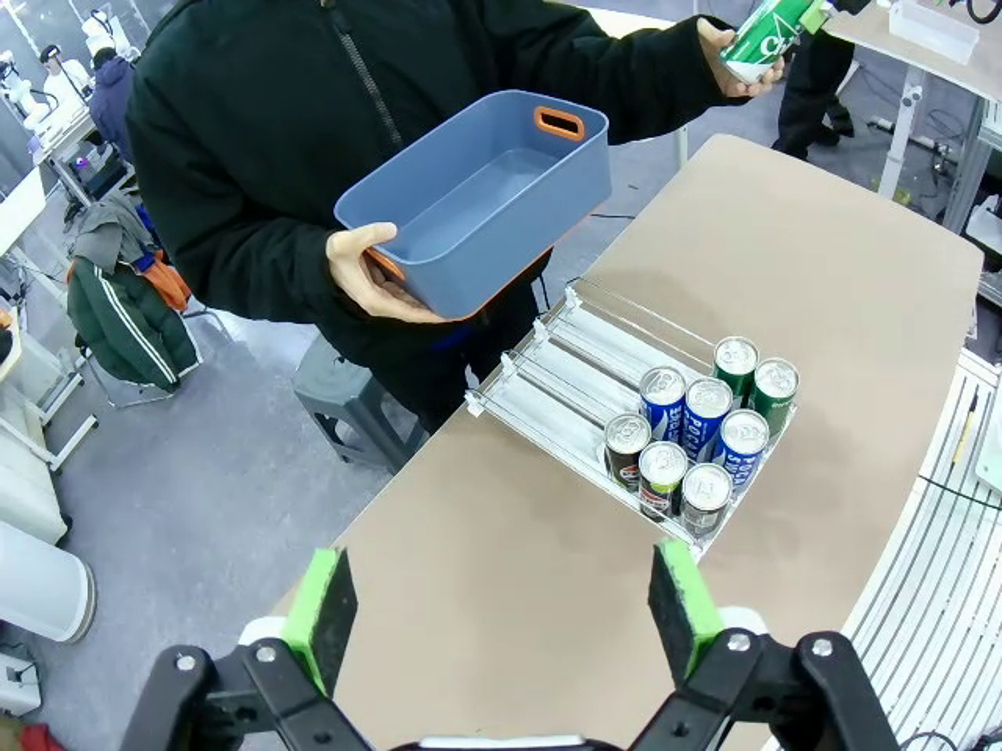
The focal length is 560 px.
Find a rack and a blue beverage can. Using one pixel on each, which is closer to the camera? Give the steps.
Rack: at (572, 376), depth ≈ 79.1 cm
Blue beverage can: at (663, 384), depth ≈ 60.0 cm
Depths: 60.0 < 79.1
Closer to the camera: blue beverage can
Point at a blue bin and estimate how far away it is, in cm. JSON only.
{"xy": [481, 194], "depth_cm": 67.4}
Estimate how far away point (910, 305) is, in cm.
72.0
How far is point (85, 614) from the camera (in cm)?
162.5
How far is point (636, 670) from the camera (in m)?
0.572
